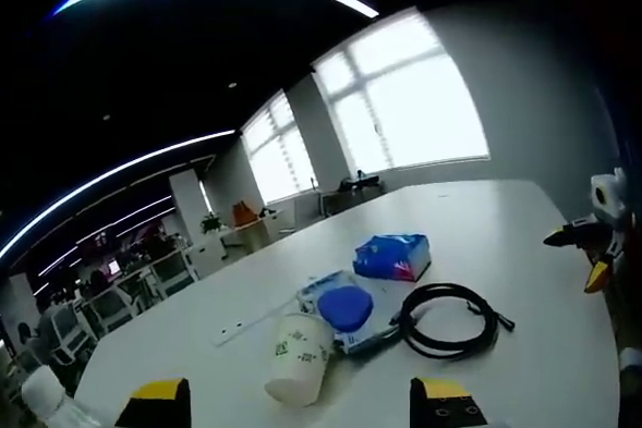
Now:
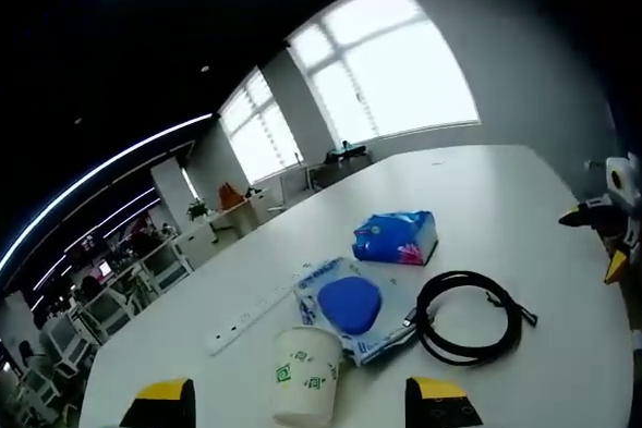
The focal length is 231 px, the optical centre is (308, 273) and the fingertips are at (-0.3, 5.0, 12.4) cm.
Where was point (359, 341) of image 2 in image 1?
[348, 335]
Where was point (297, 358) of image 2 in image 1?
[294, 337]
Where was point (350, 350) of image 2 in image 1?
[340, 341]
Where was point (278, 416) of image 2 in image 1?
[273, 386]
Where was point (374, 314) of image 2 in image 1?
[365, 316]
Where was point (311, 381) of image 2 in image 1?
[304, 356]
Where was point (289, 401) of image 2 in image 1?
[284, 371]
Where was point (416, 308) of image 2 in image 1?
[401, 311]
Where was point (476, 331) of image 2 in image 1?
[455, 332]
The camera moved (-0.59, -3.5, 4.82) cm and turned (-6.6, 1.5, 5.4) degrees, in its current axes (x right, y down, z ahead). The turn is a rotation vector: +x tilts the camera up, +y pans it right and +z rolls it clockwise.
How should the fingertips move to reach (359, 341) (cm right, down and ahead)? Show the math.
Match in image 1: (348, 335)
Lens distortion: small
With the camera's turn undone = (348, 335) rotated by (6.6, -1.5, -5.4) degrees = (345, 303)
Shift in y = 303 − 341 = -38 px
Pixels from centre = 303 − 273 = 30 px
Depth = (focal length × move down − pixels from centre × move ahead) / shift = (231 × (-3.5) − 30 × 4.82) / (-38) = (-808.5 − 144.6) / (-38) = -953.1 / (-38) = 25.1 cm
Right of the camera ≈ 5.8 cm
Down from the camera ≈ 7.8 cm
From the fingertips = (right, down, depth) − fingertips = (5.8, 7.8, 25.1) − (-0.3, 5.0, 12.4) = (6.1, 2.8, 12.7) cm
Between the fingers? no
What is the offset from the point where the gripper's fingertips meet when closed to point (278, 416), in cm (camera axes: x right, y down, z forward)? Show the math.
Match in image 1: (273, 386)
Lens distortion: too large to triangulate
Estimated depth ≈ 17.2 cm
Right of the camera ≈ -2.6 cm
Down from the camera ≈ 12.5 cm
From the fingertips = (right, down, depth) − fingertips = (-2.6, 12.5, 17.2) − (-0.3, 5.0, 12.4) = (-2.3, 7.5, 4.8) cm
Between the fingers? no
